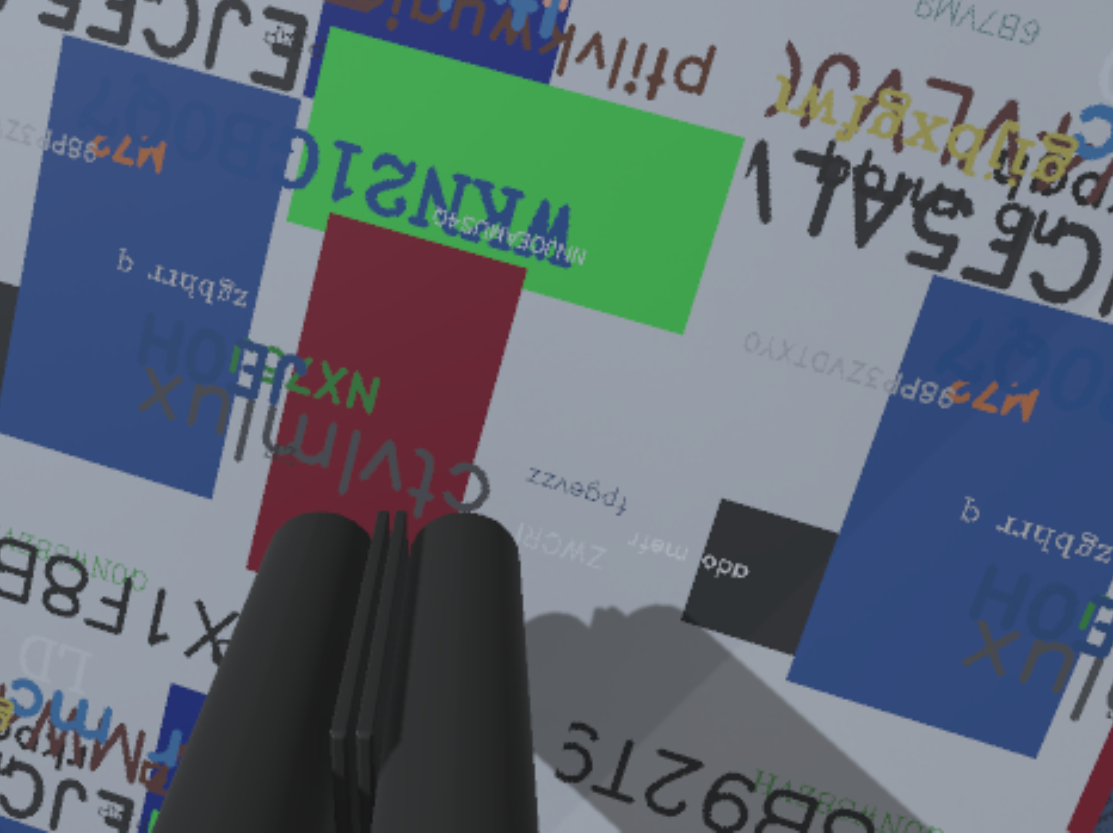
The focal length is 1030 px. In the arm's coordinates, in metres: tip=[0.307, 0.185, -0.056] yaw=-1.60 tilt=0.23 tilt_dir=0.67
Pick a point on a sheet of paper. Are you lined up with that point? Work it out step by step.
Sheet of paper: pixel (519, 285)
Going straight down, the gripper lands at: (431, 533)
Gap right in the picture ~ 0.012 m
Gap up in the picture ~ 0.034 m
Picture right, in the arm's axes = (cos(yaw), sin(yaw)) = (cos(-1.60), sin(-1.60)) = (-0.029, -1.000)
Picture up, in the arm's axes = (-sin(yaw), cos(yaw)) = (1.000, -0.029)
Move = gap right * picture right + gap up * picture up = 0.012 * (-0.029, -1.000) + 0.034 * (1.000, -0.029) = (0.034, -0.013) m
Target = tip + move = (0.307, 0.185) + (0.034, -0.013) = (0.341, 0.172) m
Length of the move = sqrt(0.034**2 + (-0.013)**2) = 0.036 m
Lined up (within 0.02 m)? 0.036 >= 0.02, so no
